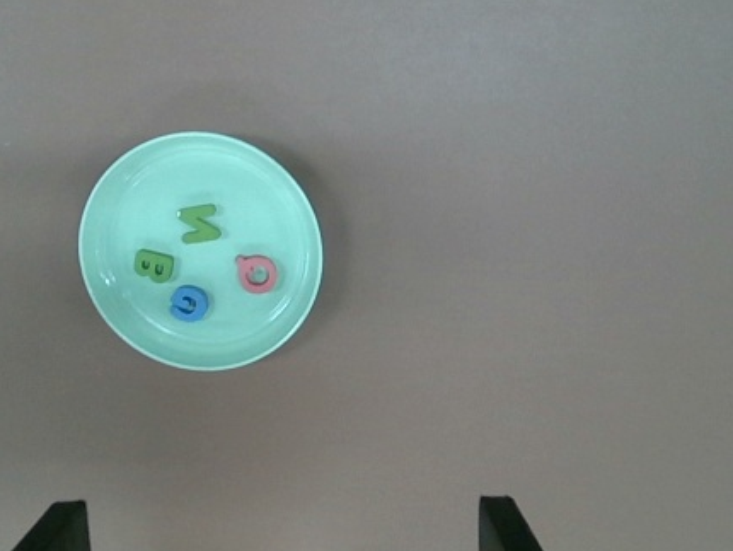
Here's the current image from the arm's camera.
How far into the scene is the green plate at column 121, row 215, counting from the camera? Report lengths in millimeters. 535 millimeters
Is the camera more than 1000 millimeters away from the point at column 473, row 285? no
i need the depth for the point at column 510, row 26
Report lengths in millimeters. 509 millimeters
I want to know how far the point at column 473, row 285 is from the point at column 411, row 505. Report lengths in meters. 0.218 meters
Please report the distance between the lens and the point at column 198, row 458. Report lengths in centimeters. 60.2 centimeters
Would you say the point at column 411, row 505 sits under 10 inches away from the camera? no
